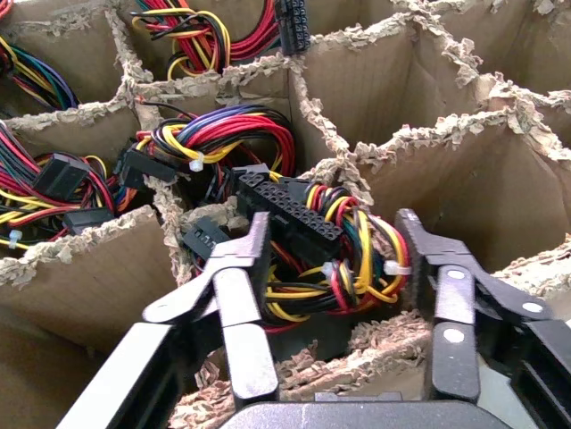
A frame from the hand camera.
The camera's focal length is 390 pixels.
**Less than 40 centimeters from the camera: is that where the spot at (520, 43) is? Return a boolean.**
True

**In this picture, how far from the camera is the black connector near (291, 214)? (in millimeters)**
158 millimeters.

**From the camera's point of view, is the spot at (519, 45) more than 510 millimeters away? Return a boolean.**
False

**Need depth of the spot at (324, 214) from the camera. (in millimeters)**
166 millimeters.

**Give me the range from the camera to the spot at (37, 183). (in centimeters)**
19 centimeters.

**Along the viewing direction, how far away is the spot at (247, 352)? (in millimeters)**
89 millimeters.

